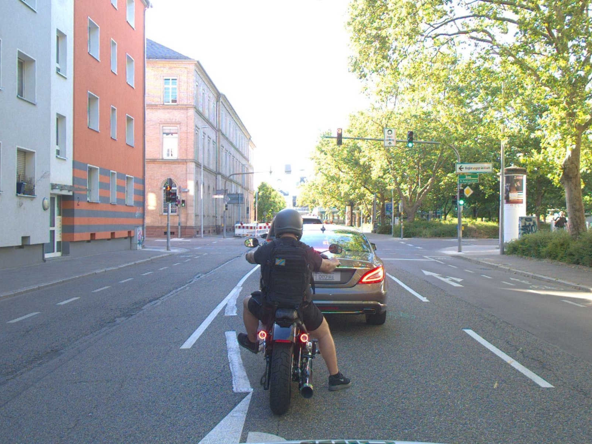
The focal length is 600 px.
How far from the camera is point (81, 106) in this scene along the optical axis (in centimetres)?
2264

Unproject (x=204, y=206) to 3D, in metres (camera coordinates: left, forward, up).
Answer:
(8.22, 54.00, 1.33)

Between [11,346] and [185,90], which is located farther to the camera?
[185,90]

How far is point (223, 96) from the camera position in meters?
60.7

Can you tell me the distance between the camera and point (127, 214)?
93.8ft

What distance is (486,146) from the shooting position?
50431mm

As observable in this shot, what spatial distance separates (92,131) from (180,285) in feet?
38.7

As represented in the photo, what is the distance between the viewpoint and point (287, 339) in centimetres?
455

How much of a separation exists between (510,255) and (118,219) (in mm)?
17194

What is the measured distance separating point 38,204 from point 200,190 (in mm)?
32450

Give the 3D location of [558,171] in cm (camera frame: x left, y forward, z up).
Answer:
(-1043, 2344, 190)

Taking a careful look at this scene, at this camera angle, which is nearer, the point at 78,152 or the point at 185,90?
the point at 78,152

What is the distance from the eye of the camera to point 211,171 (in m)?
57.0

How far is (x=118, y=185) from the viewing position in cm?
2732

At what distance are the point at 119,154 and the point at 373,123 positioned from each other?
2955 cm

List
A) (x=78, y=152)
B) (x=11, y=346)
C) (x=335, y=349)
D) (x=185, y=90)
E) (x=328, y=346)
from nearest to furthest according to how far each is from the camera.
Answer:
(x=328, y=346), (x=335, y=349), (x=11, y=346), (x=78, y=152), (x=185, y=90)

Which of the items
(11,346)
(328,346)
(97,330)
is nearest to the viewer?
(328,346)

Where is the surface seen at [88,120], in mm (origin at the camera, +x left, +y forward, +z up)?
(8316, 24304, 3879)

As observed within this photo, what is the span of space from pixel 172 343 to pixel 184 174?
138ft

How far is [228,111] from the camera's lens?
6733 cm

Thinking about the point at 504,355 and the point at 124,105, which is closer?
the point at 504,355

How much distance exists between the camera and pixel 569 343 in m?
7.58

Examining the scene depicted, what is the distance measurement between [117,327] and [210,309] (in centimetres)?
195
